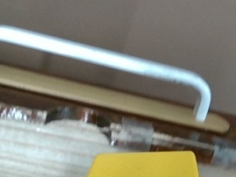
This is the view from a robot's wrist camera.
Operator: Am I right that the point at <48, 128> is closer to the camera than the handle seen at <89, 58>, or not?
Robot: no
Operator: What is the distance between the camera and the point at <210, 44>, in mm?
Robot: about 368 millimetres
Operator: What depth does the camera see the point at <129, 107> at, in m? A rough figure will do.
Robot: about 0.23 metres
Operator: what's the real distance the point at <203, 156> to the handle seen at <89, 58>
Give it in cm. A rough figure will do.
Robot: about 10 centimetres
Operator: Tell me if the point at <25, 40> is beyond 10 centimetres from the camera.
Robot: yes
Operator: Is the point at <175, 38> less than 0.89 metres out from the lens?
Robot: yes
